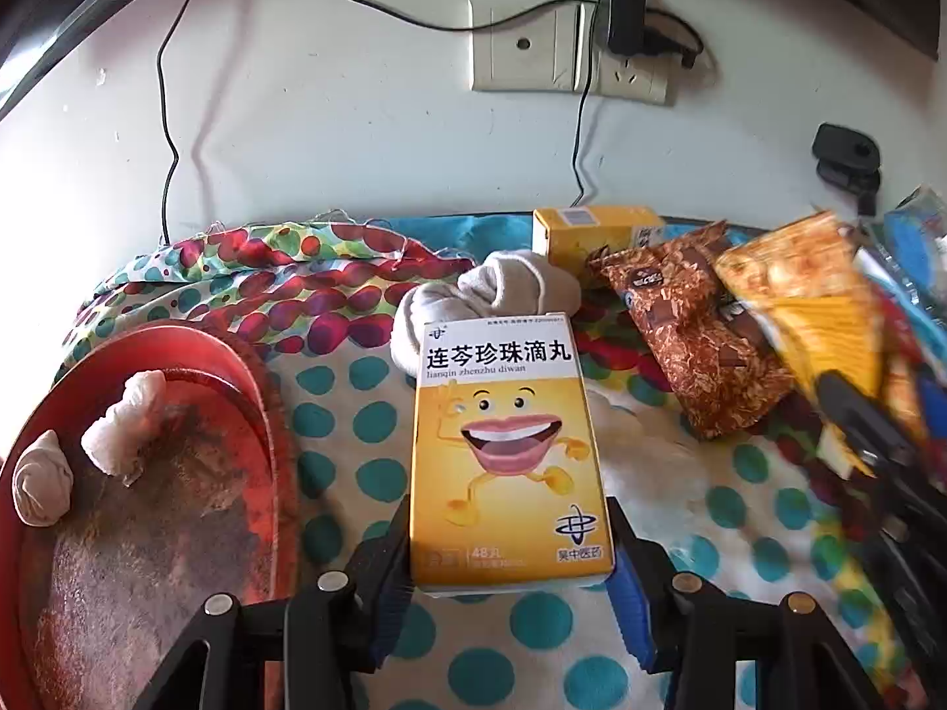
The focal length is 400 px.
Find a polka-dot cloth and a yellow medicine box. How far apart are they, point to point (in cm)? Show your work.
Polka-dot cloth: at (495, 693), depth: about 12.0 cm
Yellow medicine box: at (507, 492), depth: about 10.0 cm
Gap in the image plane: about 8.6 cm
Depth gap = 12.0 - 10.0 = 2.0 cm
Total distance = sqrt(gap in the image plane^2 + depth gap^2) = sqrt(8.6^2 + 2.0^2) = 8.8 cm
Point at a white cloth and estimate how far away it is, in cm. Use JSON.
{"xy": [514, 281], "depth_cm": 19.9}
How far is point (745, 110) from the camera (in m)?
0.268
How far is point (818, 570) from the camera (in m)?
0.142
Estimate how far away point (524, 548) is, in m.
0.093
